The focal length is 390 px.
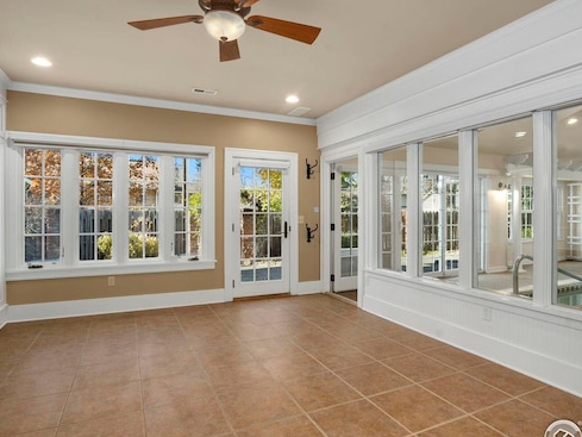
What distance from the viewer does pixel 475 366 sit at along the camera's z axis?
3.16 m

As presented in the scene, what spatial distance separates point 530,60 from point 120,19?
125 inches

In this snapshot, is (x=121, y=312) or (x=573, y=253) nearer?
(x=573, y=253)

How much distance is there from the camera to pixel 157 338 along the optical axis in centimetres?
401

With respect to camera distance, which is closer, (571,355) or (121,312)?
(571,355)

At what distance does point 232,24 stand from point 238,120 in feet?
10.5

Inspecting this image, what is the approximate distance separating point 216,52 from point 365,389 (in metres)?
3.20

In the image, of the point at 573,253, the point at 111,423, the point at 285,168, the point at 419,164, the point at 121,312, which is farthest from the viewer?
the point at 285,168

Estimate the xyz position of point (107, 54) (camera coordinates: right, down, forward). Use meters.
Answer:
(-1.72, -1.55, 3.83)

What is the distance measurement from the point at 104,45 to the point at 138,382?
9.54ft

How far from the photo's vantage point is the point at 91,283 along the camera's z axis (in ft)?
16.3

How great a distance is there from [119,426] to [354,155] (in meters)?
4.15

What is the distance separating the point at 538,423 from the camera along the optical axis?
89.3 inches

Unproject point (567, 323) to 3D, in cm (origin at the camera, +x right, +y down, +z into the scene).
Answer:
(197, 75, 270)

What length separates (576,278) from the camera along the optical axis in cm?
286

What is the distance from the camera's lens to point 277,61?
12.8 ft

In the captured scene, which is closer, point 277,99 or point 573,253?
point 573,253

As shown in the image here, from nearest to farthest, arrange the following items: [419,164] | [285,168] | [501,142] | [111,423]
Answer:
[111,423]
[501,142]
[419,164]
[285,168]

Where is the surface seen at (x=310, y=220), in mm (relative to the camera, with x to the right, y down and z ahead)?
(306, 41, 6141)

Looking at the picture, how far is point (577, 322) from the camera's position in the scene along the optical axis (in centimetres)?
263

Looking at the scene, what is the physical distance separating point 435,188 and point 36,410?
389 cm

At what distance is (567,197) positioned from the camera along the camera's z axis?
291cm

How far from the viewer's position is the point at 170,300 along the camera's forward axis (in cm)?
533
